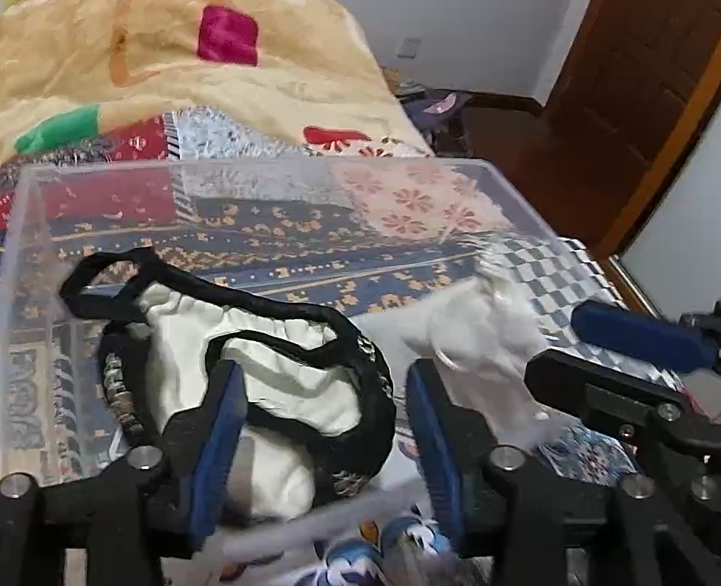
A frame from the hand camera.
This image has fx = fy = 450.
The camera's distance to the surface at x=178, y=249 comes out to 22.0 cm.
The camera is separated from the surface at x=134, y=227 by 19.4 cm.
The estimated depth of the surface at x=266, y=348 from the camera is 17.4 cm.
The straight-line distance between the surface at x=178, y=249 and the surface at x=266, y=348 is 8.6 cm.
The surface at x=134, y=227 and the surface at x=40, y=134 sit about 27.2 cm from each other.
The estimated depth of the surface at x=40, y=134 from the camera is 33.5 cm.
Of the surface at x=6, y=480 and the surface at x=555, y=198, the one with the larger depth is the surface at x=555, y=198.
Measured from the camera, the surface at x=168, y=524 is 6.5 cm away.
